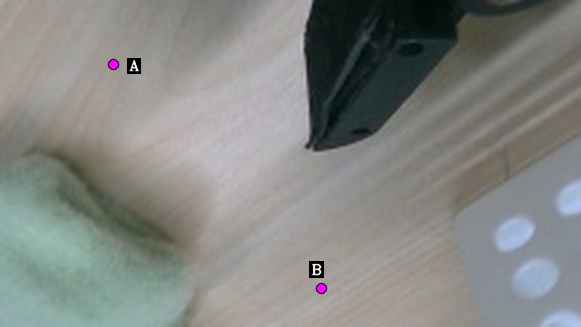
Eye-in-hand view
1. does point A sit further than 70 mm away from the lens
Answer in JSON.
{"result": true}
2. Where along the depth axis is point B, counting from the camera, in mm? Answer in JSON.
{"result_mm": 181}
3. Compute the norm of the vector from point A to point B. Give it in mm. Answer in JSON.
{"result_mm": 91}
